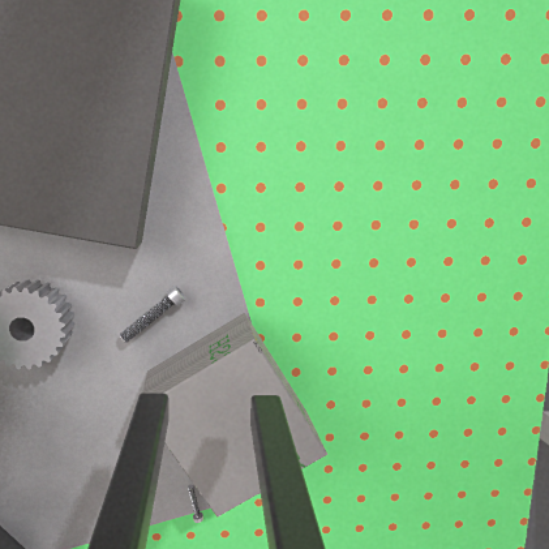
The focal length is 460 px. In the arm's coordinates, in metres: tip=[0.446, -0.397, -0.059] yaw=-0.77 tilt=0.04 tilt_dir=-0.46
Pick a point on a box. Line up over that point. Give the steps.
Box: pixel (222, 411)
Where the gripper would land: (206, 369)
Gap right in the picture ~ 0.007 m
Gap up in the picture ~ -0.018 m
Picture right, in the arm's axes = (cos(yaw), sin(yaw)) = (cos(-0.77), sin(-0.77)) = (0.718, -0.696)
Picture up, in the arm's axes = (-sin(yaw), cos(yaw)) = (0.696, 0.718)
Move = gap right * picture right + gap up * picture up = 0.007 * (0.718, -0.696) + (-0.018) * (0.696, 0.718) = (-0.008, -0.018) m
Target = tip + move = (0.446, -0.397) + (-0.008, -0.018) = (0.438, -0.415) m
Distance to move = sqrt((-0.008)**2 + (-0.018)**2) = 0.01970 m
Lined up already (within 0.02 m)? 0.01970 < 0.02, so yes
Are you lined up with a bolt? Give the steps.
Bolt: pixel (154, 313)
Where the gripper would land: (206, 369)
Gap right in the picture ~ -0.024 m
Gap up in the picture ~ 0.015 m
Picture right, in the arm's axes = (cos(yaw), sin(yaw)) = (cos(-0.77), sin(-0.77)) = (0.718, -0.696)
Picture up, in the arm's axes = (-sin(yaw), cos(yaw)) = (0.696, 0.718)
Move = gap right * picture right + gap up * picture up = -0.024 * (0.718, -0.696) + 0.015 * (0.696, 0.718) = (-0.007, 0.027) m
Target = tip + move = (0.446, -0.397) + (-0.007, 0.027) = (0.439, -0.370) m
Distance to move = sqrt((-0.007)**2 + 0.027**2) = 0.028 m
Lined up (within 0.02 m)? 0.028 >= 0.02, so no
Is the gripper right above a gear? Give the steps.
Gear: pixel (17, 334)
Where the gripper would land: (206, 369)
Gap right in the picture ~ -0.087 m
Gap up in the picture ~ 0.006 m
Picture right, in the arm's axes = (cos(yaw), sin(yaw)) = (cos(-0.77), sin(-0.77)) = (0.718, -0.696)
Picture up, in the arm's axes = (-sin(yaw), cos(yaw)) = (0.696, 0.718)
Move = gap right * picture right + gap up * picture up = -0.087 * (0.718, -0.696) + 0.006 * (0.696, 0.718) = (-0.058, 0.065) m
Target = tip + move = (0.446, -0.397) + (-0.058, 0.065) = (0.388, -0.332) m
Distance to move = sqrt((-0.058)**2 + 0.065**2) = 0.087 m
Lined up (within 0.02 m)? 0.087 >= 0.02, so no
